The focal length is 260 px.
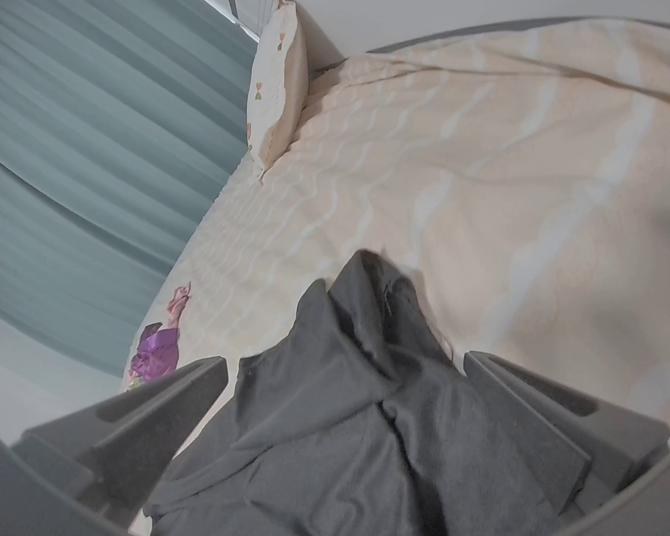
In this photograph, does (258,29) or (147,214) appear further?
(147,214)

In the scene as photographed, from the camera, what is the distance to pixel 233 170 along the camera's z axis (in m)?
1.478

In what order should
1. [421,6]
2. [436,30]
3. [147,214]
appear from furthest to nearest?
[147,214] > [436,30] > [421,6]

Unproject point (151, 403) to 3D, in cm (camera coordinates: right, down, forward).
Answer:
(-4.8, 3.8, 5.7)

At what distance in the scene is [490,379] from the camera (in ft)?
0.236

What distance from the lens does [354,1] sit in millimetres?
265

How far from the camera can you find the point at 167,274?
67.06 inches

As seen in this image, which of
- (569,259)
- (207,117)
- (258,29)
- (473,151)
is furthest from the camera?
(207,117)

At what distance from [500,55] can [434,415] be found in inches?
11.39

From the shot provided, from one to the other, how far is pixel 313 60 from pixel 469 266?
2.722 ft

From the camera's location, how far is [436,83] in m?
0.257

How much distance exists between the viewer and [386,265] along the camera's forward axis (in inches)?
7.25

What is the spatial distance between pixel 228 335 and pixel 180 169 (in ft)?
4.756

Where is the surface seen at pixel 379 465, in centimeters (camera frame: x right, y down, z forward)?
(2.3, 10.4, 11.9)

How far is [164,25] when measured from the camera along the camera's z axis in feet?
2.806

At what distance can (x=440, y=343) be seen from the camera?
0.473ft

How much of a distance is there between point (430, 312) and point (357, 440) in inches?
3.39

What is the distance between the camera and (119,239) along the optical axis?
1.449 metres

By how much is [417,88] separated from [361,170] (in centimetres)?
14.9

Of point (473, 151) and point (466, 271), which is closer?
point (466, 271)

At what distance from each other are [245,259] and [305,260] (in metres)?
0.196

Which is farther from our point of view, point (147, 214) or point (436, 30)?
point (147, 214)

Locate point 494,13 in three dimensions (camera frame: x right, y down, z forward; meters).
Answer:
(0.157, -0.237, 0.148)
